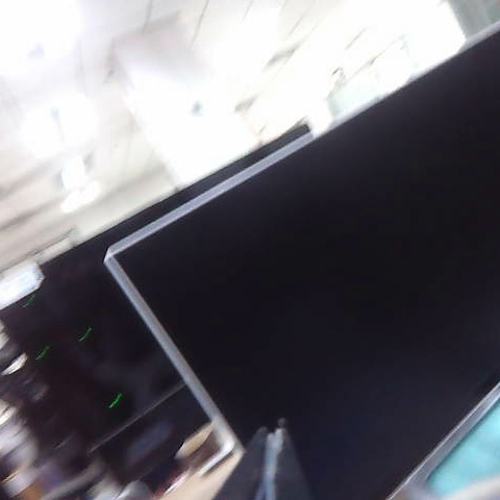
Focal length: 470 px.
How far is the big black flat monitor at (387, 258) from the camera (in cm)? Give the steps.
Physical size ~ 30.9 cm
Edge pixels: (316, 138), (474, 405)
Apparent size = sqrt((474 - 316)**2 + (405 - 138)**2) = 310 px
Depth = focal length * physical size / apparent size = 470 * 30.9 / 310 = 46.8 cm
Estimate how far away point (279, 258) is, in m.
0.408
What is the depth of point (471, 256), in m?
0.487
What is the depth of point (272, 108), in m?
4.598
